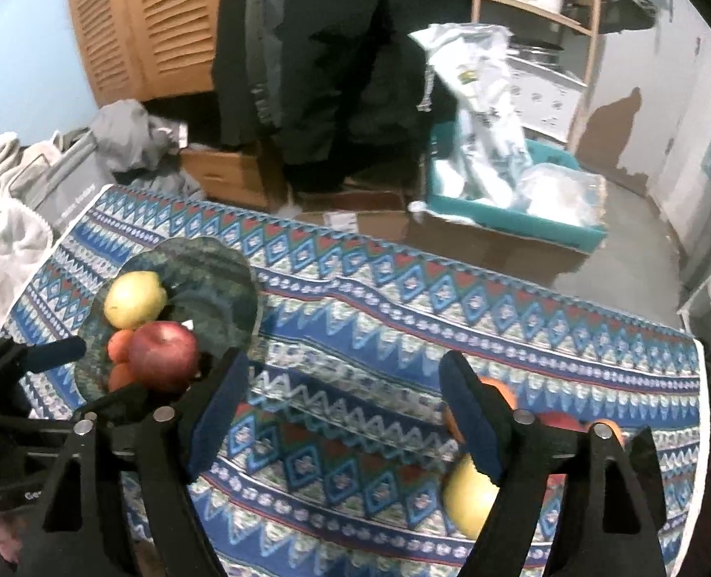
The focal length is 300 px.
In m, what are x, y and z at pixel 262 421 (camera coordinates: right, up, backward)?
(-0.075, -0.109, -0.224)

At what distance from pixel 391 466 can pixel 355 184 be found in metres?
0.751

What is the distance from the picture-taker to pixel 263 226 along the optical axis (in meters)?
0.372

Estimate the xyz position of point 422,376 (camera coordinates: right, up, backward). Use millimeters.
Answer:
(63, -83, -274)

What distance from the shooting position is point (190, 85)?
0.588 metres

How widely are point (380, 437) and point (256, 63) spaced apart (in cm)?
62.5

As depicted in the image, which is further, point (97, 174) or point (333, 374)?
point (97, 174)

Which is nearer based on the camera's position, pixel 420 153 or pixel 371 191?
pixel 420 153

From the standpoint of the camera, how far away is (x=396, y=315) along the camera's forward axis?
0.993ft

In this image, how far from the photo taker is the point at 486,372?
0.913 feet

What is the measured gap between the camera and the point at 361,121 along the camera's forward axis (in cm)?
56.2

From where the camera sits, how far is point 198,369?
254 millimetres

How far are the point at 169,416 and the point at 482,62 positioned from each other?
2.041 feet

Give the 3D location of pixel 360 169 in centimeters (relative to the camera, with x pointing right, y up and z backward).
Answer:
(1.7, 35.1, -85.6)

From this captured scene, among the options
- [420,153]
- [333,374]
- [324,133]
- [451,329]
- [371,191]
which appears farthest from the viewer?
[371,191]

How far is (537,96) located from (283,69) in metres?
0.549

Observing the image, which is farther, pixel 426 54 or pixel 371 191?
pixel 371 191

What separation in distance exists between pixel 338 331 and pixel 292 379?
62 millimetres

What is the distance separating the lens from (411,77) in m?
0.441

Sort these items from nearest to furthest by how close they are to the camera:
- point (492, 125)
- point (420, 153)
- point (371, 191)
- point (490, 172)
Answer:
point (492, 125) → point (490, 172) → point (420, 153) → point (371, 191)

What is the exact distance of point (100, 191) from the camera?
1.454 feet

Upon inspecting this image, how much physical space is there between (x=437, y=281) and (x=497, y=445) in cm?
26.3

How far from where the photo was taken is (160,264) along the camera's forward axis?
1.063 ft
